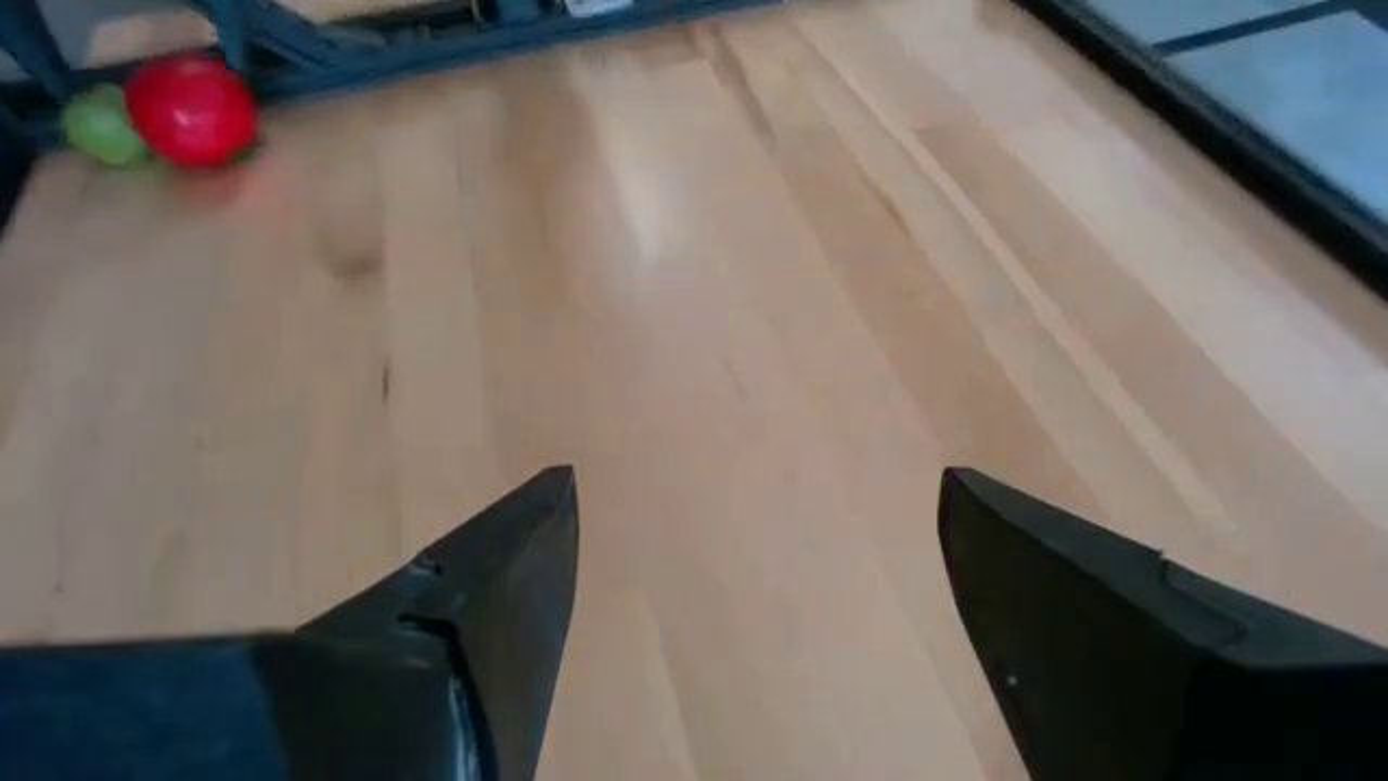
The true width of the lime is 3.9 cm.
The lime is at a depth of 45.3 cm.
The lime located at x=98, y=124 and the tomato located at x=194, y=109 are 6.7 cm apart.
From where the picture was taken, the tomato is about 44.7 cm away.
